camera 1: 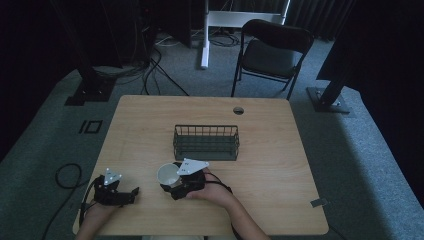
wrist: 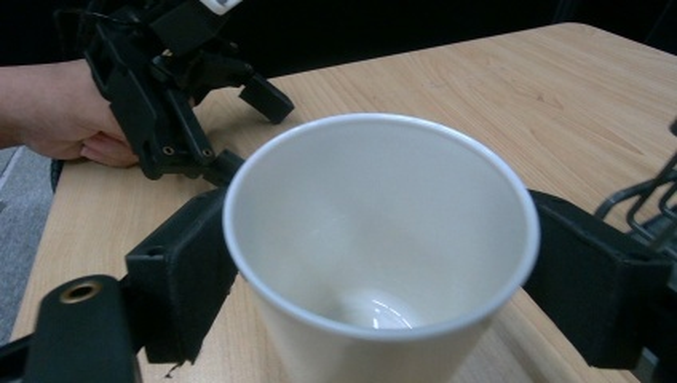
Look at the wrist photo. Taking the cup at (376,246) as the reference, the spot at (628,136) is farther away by 13.5 centimeters.
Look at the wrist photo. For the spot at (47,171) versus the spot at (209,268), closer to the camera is the spot at (209,268).
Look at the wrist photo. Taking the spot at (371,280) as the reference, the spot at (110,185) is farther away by 9.1 centimeters.
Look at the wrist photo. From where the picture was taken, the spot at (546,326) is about 16.2 centimeters away.
